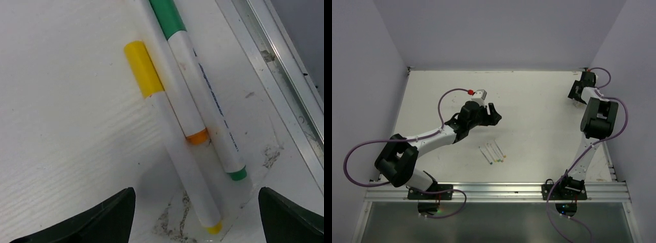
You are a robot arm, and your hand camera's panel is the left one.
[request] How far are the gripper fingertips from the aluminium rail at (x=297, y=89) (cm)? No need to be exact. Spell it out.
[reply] nine centimetres
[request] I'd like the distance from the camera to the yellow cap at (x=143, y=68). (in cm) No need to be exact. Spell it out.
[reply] fourteen centimetres
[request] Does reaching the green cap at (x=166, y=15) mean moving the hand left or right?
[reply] left
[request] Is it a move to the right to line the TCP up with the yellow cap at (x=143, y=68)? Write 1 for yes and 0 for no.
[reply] 0
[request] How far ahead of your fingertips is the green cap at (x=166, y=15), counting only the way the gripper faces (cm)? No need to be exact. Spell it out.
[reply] six centimetres
